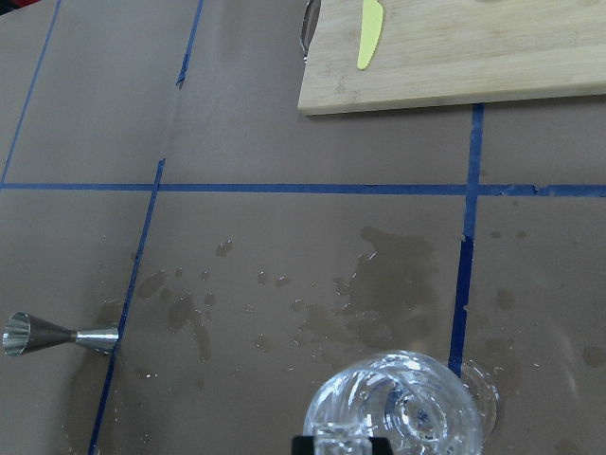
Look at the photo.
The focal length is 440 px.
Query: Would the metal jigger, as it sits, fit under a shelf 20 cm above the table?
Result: Yes
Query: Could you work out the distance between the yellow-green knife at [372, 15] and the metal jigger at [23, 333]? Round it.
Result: 50 cm
